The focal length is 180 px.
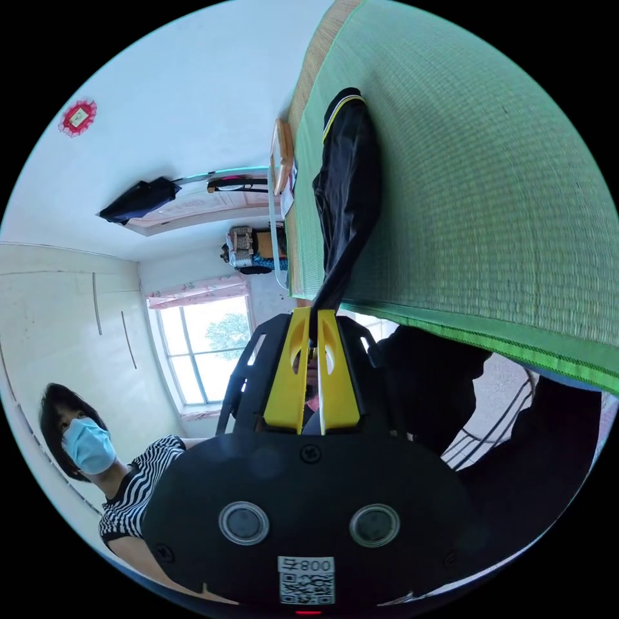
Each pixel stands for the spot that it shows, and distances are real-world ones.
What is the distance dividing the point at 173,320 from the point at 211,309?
0.993m

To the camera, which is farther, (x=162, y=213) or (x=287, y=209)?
(x=162, y=213)

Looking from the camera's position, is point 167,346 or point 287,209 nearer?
point 287,209

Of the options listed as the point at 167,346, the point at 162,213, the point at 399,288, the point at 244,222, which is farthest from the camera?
the point at 167,346

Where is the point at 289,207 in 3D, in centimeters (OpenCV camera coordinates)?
(-15.9, -72.9, 111.3)

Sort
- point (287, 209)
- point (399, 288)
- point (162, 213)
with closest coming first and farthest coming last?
point (399, 288), point (287, 209), point (162, 213)

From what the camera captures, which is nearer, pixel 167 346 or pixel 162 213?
pixel 162 213

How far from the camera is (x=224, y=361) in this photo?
12.884 feet

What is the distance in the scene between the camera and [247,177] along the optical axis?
4.437 ft

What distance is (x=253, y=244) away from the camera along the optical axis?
269.2 centimetres

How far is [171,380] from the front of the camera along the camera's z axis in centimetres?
358.2

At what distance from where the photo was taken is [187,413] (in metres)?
3.607

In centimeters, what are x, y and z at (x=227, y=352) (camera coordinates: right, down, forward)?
(-196.6, 88.1, 390.1)

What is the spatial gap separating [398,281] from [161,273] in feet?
14.216

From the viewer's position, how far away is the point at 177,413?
355.0 cm

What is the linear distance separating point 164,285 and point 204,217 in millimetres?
1973

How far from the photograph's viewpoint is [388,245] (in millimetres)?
279

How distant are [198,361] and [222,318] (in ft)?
4.230

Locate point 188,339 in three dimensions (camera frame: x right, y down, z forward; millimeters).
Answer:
(-2857, 576, 3593)

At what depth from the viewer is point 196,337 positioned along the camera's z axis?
364.5 cm

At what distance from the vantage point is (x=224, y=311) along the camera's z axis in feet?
12.071

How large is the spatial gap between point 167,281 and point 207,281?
3.064 ft

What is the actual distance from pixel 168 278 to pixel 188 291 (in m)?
0.591
